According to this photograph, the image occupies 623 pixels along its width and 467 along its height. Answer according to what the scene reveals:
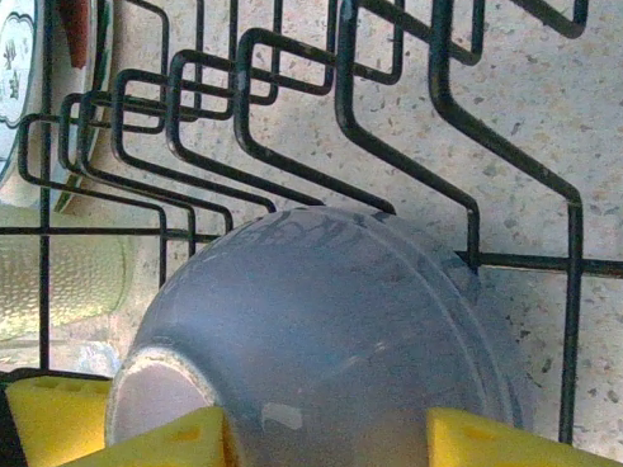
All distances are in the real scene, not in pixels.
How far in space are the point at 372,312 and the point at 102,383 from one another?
145 mm

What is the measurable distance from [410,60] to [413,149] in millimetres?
31

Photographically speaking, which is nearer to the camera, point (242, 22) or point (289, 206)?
point (289, 206)

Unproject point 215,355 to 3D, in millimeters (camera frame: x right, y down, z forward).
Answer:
(-20, 25, 103)

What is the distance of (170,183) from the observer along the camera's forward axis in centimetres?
27.3

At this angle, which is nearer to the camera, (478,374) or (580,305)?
(478,374)

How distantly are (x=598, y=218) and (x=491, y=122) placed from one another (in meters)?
0.043

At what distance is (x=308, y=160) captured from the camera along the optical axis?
8.05 inches

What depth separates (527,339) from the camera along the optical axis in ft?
0.473

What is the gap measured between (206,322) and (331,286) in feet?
0.095

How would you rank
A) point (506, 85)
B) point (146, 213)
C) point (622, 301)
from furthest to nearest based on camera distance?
point (146, 213) > point (506, 85) > point (622, 301)

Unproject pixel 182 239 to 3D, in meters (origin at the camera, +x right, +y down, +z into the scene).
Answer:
(-0.068, 0.003, 0.263)

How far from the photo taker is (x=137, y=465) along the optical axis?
71mm

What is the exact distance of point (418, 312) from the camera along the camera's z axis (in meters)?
0.112

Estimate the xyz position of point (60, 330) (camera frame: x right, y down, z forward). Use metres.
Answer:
(-0.188, 0.073, 0.374)

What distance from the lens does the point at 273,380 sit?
0.319ft

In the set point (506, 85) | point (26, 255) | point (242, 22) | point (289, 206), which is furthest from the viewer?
point (26, 255)

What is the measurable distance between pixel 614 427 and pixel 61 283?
25.7 centimetres

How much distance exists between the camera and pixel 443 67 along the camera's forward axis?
0.072 meters

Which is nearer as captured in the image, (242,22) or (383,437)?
(383,437)

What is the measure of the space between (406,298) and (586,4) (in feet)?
0.305

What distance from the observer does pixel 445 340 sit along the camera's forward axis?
4.34 inches

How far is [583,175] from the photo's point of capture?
0.135m
